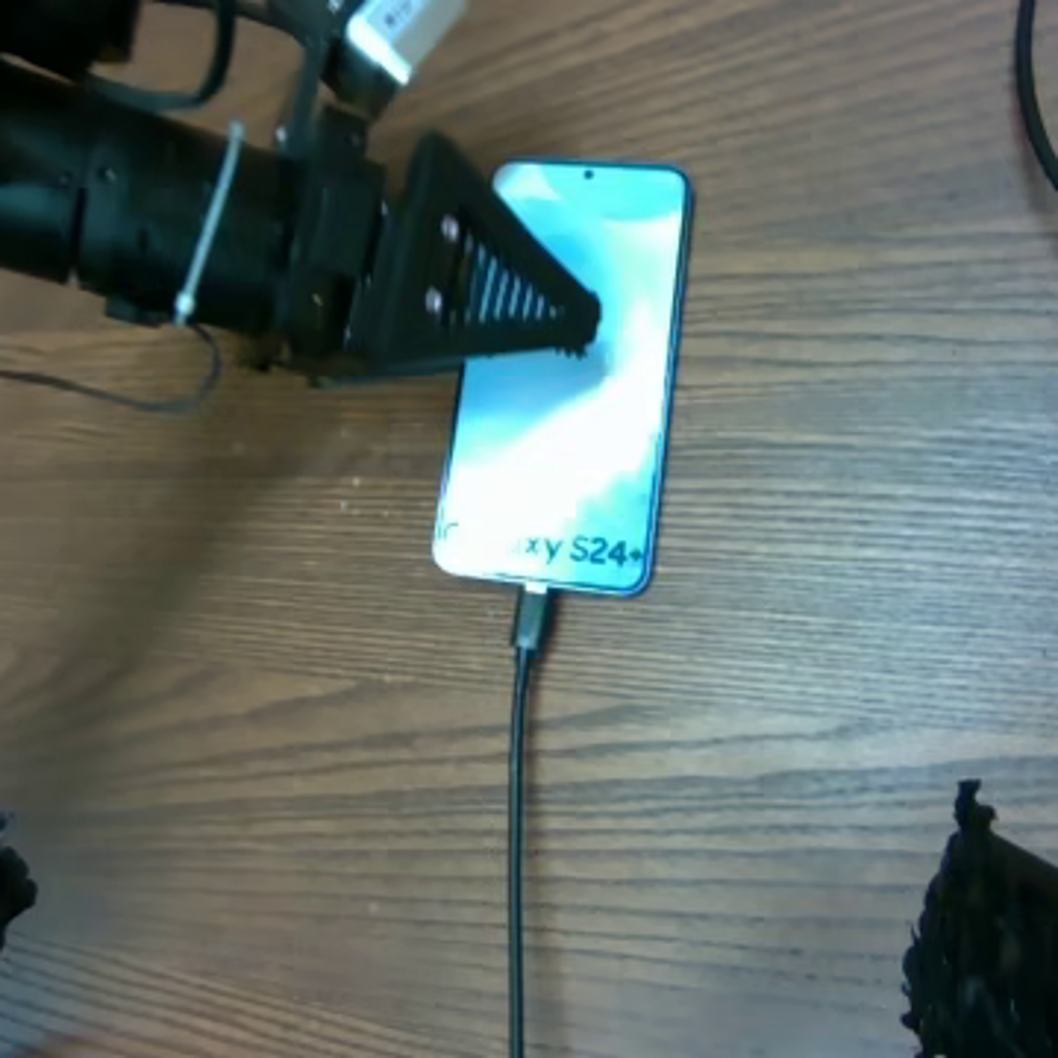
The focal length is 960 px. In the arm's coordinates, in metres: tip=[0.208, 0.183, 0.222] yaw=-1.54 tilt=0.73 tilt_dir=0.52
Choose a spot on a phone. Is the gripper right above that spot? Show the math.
Phone: pixel (562, 415)
Spot straight below the gripper: (759, 770)
Error right in the image ≈ -0.062 m
Error up in the image ≈ 0.124 m
Image right, in the arm's axes = (cos(yaw), sin(yaw)) = (cos(-1.54), sin(-1.54)) = (0.031, -1.000)
Image up, in the arm's axes = (-sin(yaw), cos(yaw)) = (1.000, 0.031)
Move = error right · image right + error up · image up = -0.062 · (0.031, -1.000) + 0.124 · (1.000, 0.031) = (0.122, 0.066) m
New position = tip + move = (0.208, 0.183) + (0.122, 0.066) = (0.330, 0.249) m
Distance to move = √(0.122² + 0.066²) = 0.139 m
Lined up (within 0.02 m)? 0.139 ≥ 0.02, so no
